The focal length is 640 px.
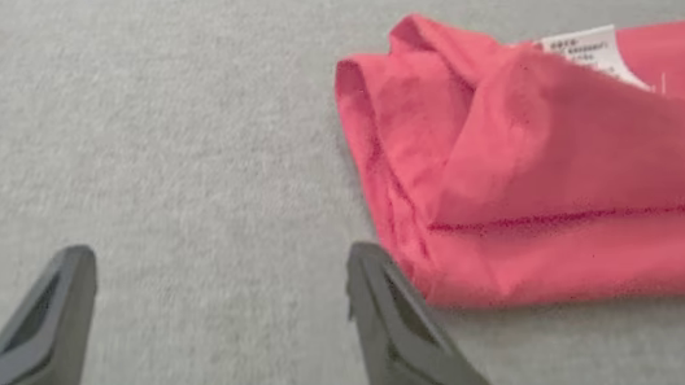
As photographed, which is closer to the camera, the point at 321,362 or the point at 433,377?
the point at 433,377

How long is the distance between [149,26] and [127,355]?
0.180 m

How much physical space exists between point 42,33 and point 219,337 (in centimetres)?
19.6

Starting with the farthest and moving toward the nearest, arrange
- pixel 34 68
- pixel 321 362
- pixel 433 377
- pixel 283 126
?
pixel 34 68 > pixel 283 126 > pixel 321 362 > pixel 433 377

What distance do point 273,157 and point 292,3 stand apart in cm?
12.6

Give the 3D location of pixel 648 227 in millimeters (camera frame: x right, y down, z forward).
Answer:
(79, 10, 185)

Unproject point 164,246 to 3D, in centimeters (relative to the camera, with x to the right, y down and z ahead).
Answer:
(-5.1, 1.6, 17.6)

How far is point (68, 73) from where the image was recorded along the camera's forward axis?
0.245m

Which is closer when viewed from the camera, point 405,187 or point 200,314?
point 200,314

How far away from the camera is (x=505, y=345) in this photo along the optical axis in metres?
0.164

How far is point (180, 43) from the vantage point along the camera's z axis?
268mm

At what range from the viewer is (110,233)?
178 mm

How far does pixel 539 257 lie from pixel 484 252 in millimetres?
14

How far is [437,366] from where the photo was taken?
3.30 inches

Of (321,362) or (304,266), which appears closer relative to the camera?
(321,362)

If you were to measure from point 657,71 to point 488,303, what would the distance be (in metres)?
0.103

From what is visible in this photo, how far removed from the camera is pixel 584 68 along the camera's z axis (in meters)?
0.179

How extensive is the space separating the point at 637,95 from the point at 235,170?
0.113 metres

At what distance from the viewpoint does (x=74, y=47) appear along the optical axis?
0.862ft

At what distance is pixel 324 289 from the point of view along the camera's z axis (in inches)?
6.71

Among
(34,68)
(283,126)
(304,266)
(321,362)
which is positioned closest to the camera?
(321,362)

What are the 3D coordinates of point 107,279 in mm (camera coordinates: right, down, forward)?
(-64, 24, 166)

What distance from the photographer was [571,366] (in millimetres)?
162
